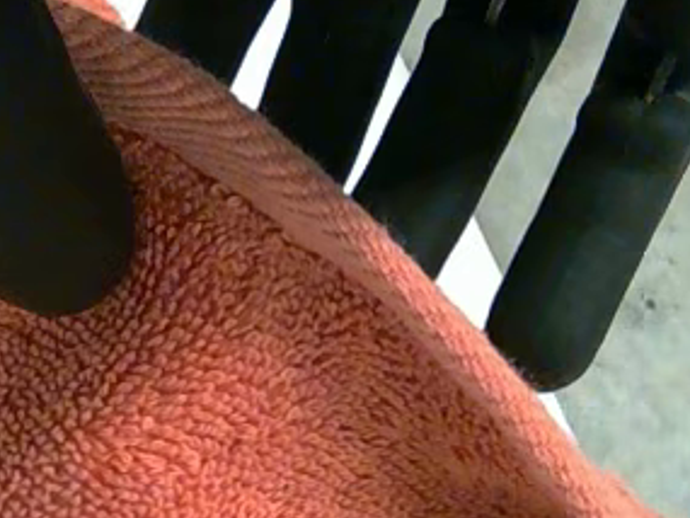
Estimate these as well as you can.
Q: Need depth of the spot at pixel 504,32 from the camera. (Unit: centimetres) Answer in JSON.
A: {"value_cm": 14.1}
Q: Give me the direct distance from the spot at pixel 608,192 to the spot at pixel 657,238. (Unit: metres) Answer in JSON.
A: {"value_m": 0.515}
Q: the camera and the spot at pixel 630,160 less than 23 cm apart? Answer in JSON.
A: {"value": true}
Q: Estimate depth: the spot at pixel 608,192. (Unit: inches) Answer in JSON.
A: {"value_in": 5.1}
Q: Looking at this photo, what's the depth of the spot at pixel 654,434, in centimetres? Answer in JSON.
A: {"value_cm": 61.5}
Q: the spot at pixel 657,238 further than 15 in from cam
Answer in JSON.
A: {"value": true}
